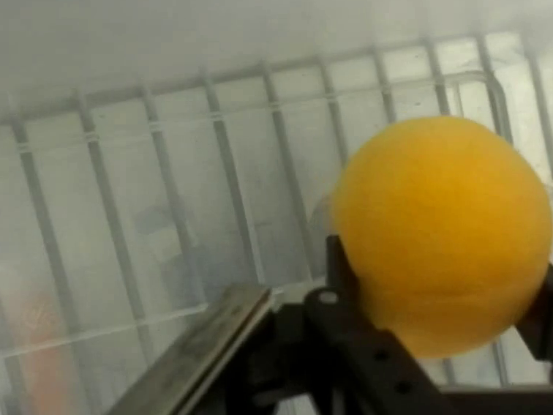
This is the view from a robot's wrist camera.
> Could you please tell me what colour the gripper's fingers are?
The gripper's fingers are black.
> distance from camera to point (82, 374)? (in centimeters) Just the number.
18.1
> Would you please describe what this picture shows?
A robot gripper with dark fingers is holding a round yellow-orange ball in front of a clear plastic surface with a row of parallel bars.
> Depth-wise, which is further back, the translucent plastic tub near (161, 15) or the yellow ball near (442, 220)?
translucent plastic tub
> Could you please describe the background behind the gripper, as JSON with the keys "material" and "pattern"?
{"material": "clear plastic", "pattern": "parallel bars"}
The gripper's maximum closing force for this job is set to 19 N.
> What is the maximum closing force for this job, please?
19 N
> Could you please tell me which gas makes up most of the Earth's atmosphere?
Nitrogen
